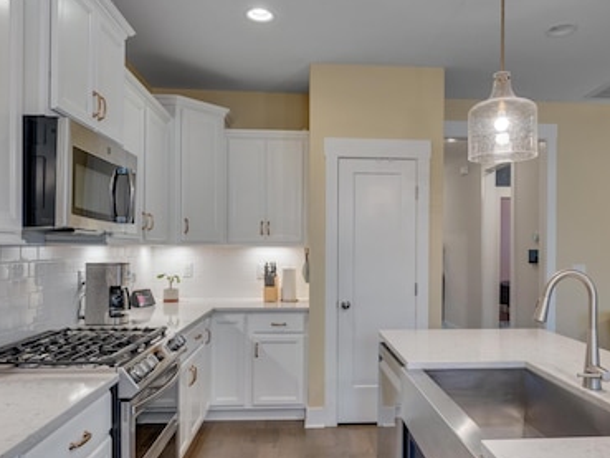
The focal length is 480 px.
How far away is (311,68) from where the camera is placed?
3767 millimetres

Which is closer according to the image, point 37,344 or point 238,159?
point 37,344

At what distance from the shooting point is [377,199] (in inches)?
146

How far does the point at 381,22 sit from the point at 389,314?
2048 millimetres

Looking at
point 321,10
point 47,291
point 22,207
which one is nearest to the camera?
point 22,207

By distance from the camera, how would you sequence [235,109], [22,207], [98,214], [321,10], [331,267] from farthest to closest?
[235,109] → [331,267] → [321,10] → [98,214] → [22,207]

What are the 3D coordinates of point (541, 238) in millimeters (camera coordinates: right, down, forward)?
(2254, 98, 4444)

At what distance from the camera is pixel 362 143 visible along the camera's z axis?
3.71m

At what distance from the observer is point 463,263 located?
6.68 meters

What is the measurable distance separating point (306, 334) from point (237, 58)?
6.98 ft

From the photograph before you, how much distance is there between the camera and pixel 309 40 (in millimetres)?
3360

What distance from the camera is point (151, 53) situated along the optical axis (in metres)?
3.67

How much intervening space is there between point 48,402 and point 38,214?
69 cm

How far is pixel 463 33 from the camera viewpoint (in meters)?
3.19

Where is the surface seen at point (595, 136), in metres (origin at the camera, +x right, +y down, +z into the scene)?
(2.77, -0.87, 4.48)

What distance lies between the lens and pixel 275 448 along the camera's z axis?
125 inches

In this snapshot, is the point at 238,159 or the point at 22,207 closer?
the point at 22,207

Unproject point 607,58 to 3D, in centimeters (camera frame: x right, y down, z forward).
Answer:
(221, -123, 348)

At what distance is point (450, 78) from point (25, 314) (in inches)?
134

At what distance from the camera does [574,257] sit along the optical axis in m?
4.41

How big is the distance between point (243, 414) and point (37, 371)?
2.30 meters

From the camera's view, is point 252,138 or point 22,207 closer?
point 22,207

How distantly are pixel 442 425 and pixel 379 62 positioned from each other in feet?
9.67
